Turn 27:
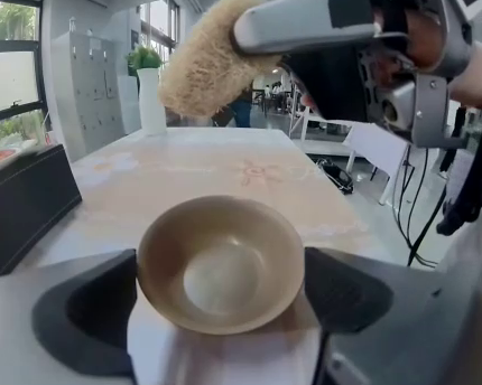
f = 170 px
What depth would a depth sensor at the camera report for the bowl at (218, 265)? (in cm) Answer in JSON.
{"value_cm": 14.4}
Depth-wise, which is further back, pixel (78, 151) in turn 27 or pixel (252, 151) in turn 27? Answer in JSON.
{"value": "pixel (78, 151) in turn 27"}
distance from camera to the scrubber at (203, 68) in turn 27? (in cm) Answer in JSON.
{"value_cm": 9.3}
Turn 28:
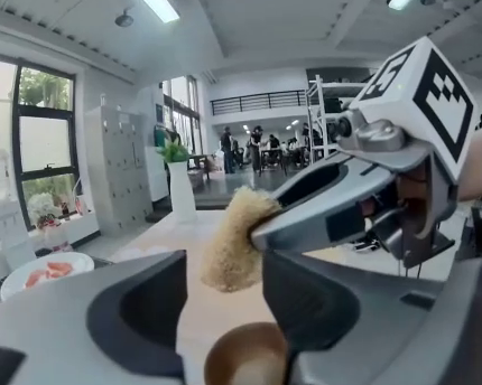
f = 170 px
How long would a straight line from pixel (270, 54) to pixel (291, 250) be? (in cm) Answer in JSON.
{"value_cm": 319.4}
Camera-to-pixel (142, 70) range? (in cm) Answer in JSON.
{"value_cm": 245.5}
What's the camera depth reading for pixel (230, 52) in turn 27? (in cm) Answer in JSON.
{"value_cm": 9.1}
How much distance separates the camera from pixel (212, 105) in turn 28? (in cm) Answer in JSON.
{"value_cm": 464.4}
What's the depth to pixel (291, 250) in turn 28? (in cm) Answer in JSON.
{"value_cm": 10.9}
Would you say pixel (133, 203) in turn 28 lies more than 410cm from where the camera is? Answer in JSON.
{"value": false}
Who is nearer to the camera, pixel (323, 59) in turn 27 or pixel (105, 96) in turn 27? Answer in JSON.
{"value": "pixel (323, 59) in turn 27"}
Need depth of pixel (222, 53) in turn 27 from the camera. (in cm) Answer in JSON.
{"value_cm": 9.1}
